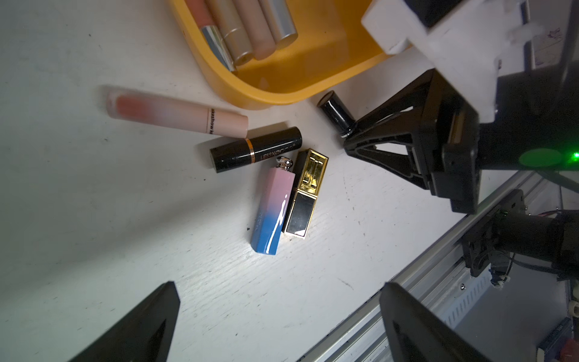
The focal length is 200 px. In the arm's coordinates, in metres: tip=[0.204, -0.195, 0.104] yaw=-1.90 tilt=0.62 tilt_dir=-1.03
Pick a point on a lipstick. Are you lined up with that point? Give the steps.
Lipstick: at (280, 177)
Where the gripper would land if lowered vertically: (242, 238)
Offset right in the picture ~ 0.028 m
Offset up in the picture ~ 0.050 m
Picture right, in the arm's axes = (cos(yaw), sin(yaw)) = (cos(-1.90), sin(-1.90)) = (-0.323, -0.946)
Picture up, in the arm's axes = (-sin(yaw), cos(yaw)) = (0.946, -0.323)
Move = offset right * picture right + offset up * picture up = 0.028 * (-0.323, -0.946) + 0.050 * (0.946, -0.323) = (0.038, -0.043) m
Goal = tip + move = (0.204, -0.195) + (0.038, -0.043) = (0.242, -0.238) m
Distance to move = sqrt(0.038**2 + (-0.043)**2) = 0.057 m
Lined up (within 0.02 m)? 0.057 >= 0.02, so no
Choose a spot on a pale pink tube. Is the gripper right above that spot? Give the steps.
Pale pink tube: at (131, 106)
Where the gripper would land if lowered vertically: (242, 238)
Offset right in the picture ~ -0.076 m
Offset up in the picture ~ 0.096 m
Picture right, in the arm's axes = (cos(yaw), sin(yaw)) = (cos(-1.90), sin(-1.90)) = (-0.323, -0.946)
Picture up, in the arm's axes = (-sin(yaw), cos(yaw)) = (0.946, -0.323)
Move = offset right * picture right + offset up * picture up = -0.076 * (-0.323, -0.946) + 0.096 * (0.946, -0.323) = (0.115, 0.041) m
Goal = tip + move = (0.204, -0.195) + (0.115, 0.041) = (0.319, -0.154) m
Distance to move = sqrt(0.115**2 + 0.041**2) = 0.122 m
Lined up (within 0.02 m)? 0.122 >= 0.02, so no
